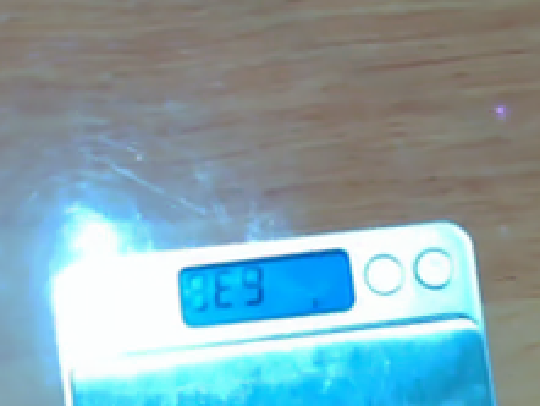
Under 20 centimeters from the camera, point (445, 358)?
No
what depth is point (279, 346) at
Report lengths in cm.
27.0 centimeters
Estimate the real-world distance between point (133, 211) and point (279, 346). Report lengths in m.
0.053 meters
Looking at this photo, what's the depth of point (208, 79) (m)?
0.296 meters
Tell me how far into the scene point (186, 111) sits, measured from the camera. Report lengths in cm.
29.3 centimeters
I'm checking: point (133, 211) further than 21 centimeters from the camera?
Yes
